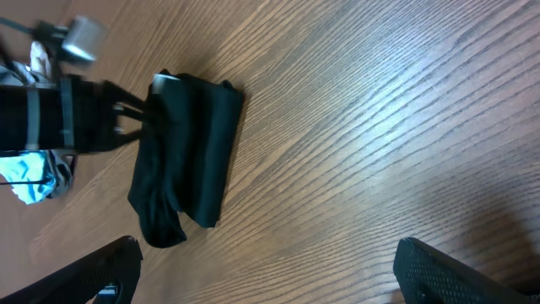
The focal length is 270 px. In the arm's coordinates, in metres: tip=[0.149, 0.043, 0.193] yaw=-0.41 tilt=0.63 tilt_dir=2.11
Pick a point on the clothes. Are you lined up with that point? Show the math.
Clothes: pixel (190, 152)
Going straight down, the gripper lands at: (375, 172)
Error right in the image ≈ -0.241 m
Error up in the image ≈ 0.010 m
Image right, in the arm's axes = (cos(yaw), sin(yaw)) = (cos(-0.41), sin(-0.41)) = (0.917, -0.399)
Image up, in the arm's axes = (-sin(yaw), cos(yaw)) = (0.399, 0.917)
Move = error right × image right + error up × image up = -0.241 × (0.917, -0.399) + 0.010 × (0.399, 0.917) = (-0.217, 0.105) m
Target = tip + move = (0.149, 0.043) + (-0.217, 0.105) = (-0.068, 0.148) m
Length of the move = √((-0.217)² + 0.105²) = 0.241 m
Lined up (within 0.02 m)? 0.241 ≥ 0.02, so no
